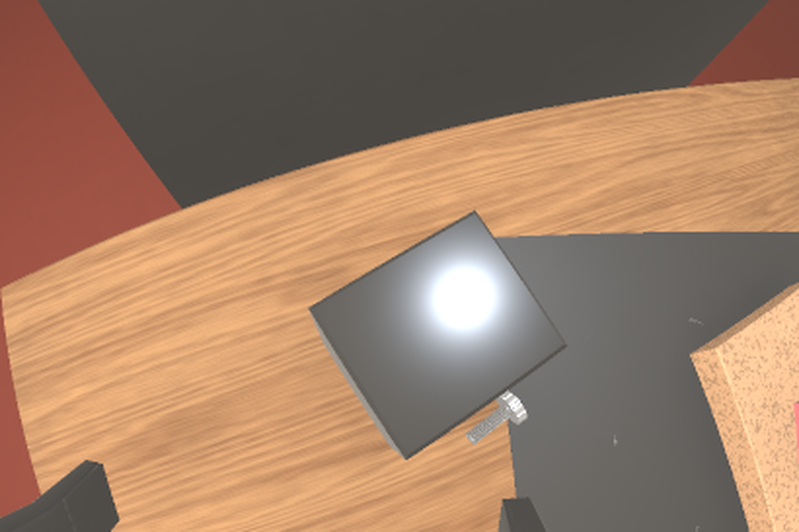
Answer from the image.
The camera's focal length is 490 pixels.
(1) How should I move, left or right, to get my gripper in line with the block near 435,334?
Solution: Easy: right.
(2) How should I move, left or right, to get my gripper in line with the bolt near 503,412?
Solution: Easy: right.
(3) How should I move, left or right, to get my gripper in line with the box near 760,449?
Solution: Easy: right.
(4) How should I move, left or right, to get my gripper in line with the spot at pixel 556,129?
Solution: Easy: right.
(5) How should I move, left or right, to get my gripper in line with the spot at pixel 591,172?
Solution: Easy: right.
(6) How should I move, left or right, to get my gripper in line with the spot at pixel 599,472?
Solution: Easy: right.
